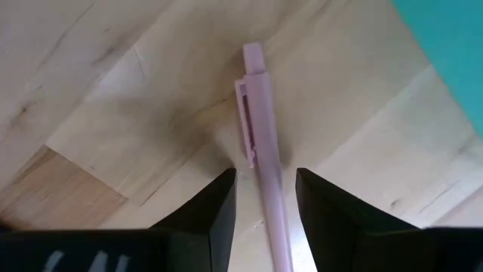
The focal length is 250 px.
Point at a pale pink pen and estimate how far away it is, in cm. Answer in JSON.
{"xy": [252, 87], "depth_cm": 9.6}
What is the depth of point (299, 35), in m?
0.097
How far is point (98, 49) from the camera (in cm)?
8.5
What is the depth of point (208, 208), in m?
0.068
